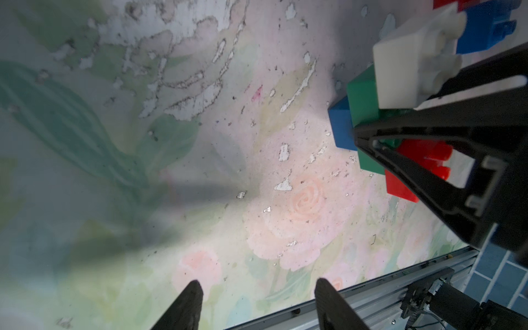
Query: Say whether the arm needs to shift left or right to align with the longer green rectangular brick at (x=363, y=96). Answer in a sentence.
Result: That's right.
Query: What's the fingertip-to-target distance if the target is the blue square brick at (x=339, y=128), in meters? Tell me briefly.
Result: 0.114m, roughly.
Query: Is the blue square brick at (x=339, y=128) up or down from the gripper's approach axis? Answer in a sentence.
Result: You'd move up.
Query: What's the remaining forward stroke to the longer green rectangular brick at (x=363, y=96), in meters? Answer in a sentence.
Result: I'd say 0.059m.
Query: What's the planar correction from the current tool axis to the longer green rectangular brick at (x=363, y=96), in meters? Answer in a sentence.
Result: Move the gripper 0.064m right and 0.078m up.
